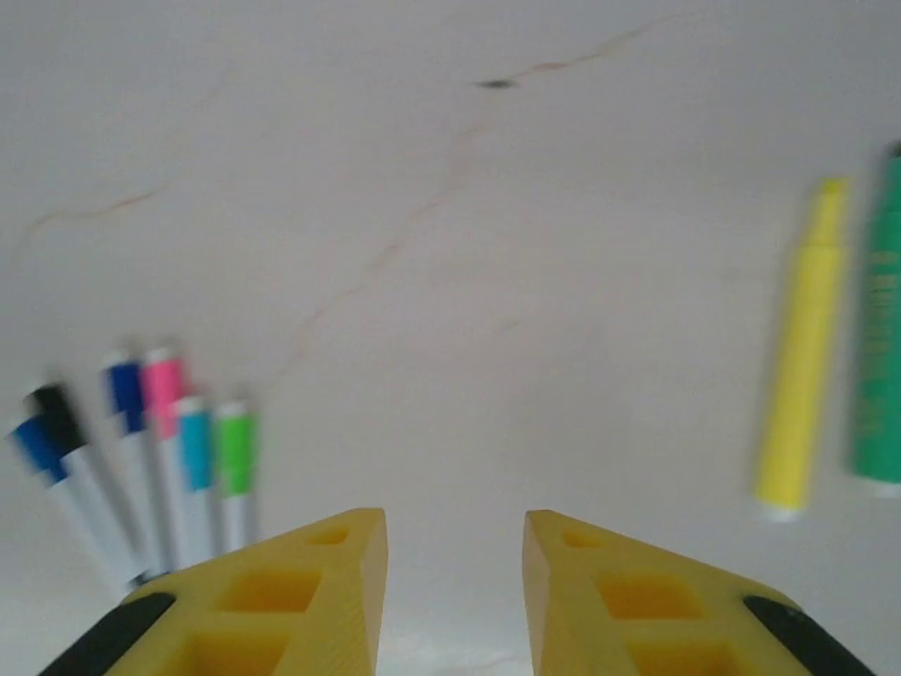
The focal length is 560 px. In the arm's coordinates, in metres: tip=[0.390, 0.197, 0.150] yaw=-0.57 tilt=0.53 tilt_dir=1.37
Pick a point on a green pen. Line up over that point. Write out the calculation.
Green pen: at (880, 338)
Spot straight below the gripper: (521, 428)
Offset right in the image ~ 0.123 m
Offset up in the image ~ 0.037 m
Image right, in the arm's axes = (cos(yaw), sin(yaw)) = (cos(-0.57), sin(-0.57)) = (0.842, -0.540)
Image up, in the arm's axes = (-sin(yaw), cos(yaw)) = (0.540, 0.842)
Move = offset right * image right + offset up * image up = 0.123 * (0.842, -0.540) + 0.037 * (0.540, 0.842) = (0.124, -0.035) m
Goal = tip + move = (0.390, 0.197) + (0.124, -0.035) = (0.514, 0.162) m
Length of the move = sqrt(0.124**2 + (-0.035)**2) = 0.129 m
Lined up before the move (within 0.02 m)? 0.129 >= 0.02, so no
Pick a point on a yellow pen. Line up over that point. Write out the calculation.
Yellow pen: at (803, 387)
Spot straight below the gripper: (521, 428)
Offset right in the image ~ 0.099 m
Offset up in the image ~ 0.020 m
Image right, in the arm's axes = (cos(yaw), sin(yaw)) = (cos(-0.57), sin(-0.57)) = (0.842, -0.540)
Image up, in the arm's axes = (-sin(yaw), cos(yaw)) = (0.540, 0.842)
Move = offset right * image right + offset up * image up = 0.099 * (0.842, -0.540) + 0.020 * (0.540, 0.842) = (0.094, -0.037) m
Goal = tip + move = (0.390, 0.197) + (0.094, -0.037) = (0.484, 0.160) m
Length of the move = sqrt(0.094**2 + (-0.037)**2) = 0.101 m
Lined up before the move (within 0.02 m)? 0.101 >= 0.02, so no
